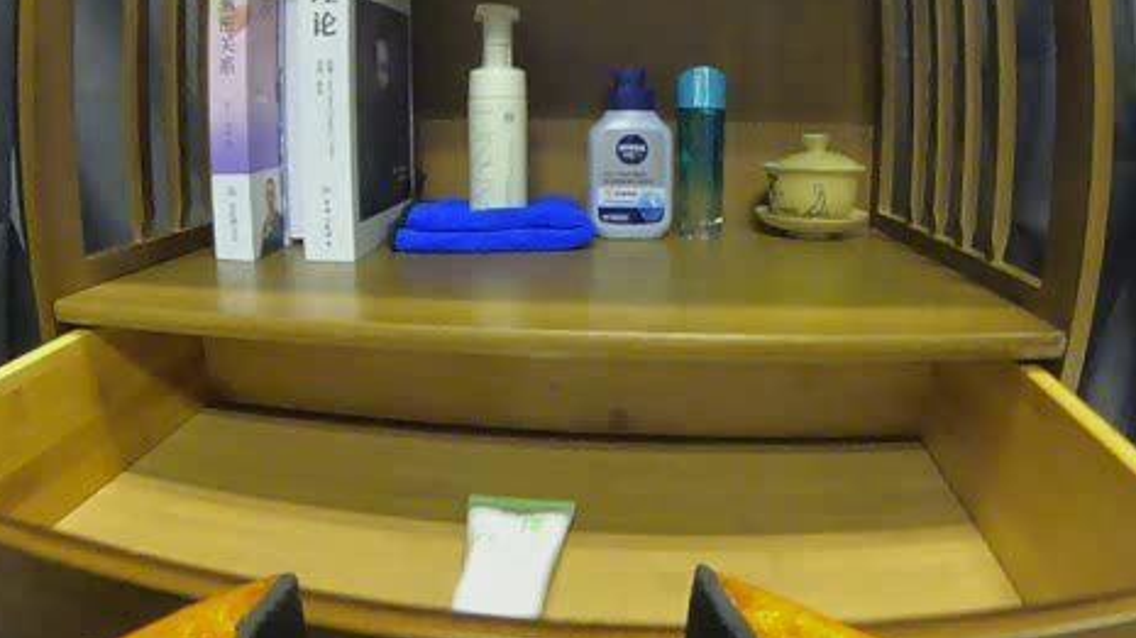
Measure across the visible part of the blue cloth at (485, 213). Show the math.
Physical size ~ 12.3 cm
Edges: (406, 213), (585, 213)
Apparent size = 585 - 406 = 179 px
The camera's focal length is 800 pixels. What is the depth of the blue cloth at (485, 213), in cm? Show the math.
Distance = focal length * physical size / apparent size = 800 * 12.3 / 179 = 55.0 cm
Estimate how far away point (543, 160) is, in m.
0.695
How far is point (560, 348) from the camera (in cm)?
35.6
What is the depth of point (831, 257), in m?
0.498
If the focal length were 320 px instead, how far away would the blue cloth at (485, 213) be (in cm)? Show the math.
Distance = focal length * physical size / apparent size = 320 * 12.3 / 179 = 22.0 cm
